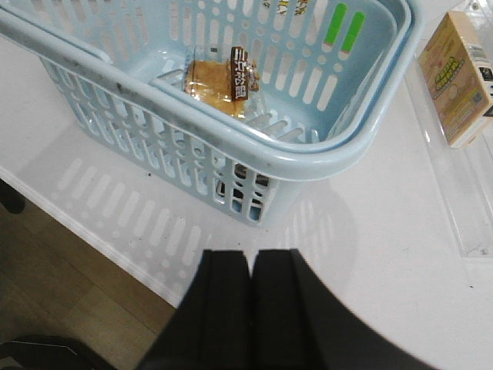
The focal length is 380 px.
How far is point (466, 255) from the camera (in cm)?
40.7
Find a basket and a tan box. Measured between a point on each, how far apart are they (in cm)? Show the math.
Basket: at (254, 150), depth ≈ 22.6 cm
Tan box: at (458, 77), depth ≈ 45.9 cm
Gap across the image ≈ 27.1 cm
Depth gap = 45.9 − 22.6 = 23.3 cm
Straight-line distance = √(gap across the image² + depth gap²) = √(27.1² + 23.3²) = 35.7 cm
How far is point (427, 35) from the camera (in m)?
0.567
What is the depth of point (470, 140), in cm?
46.6
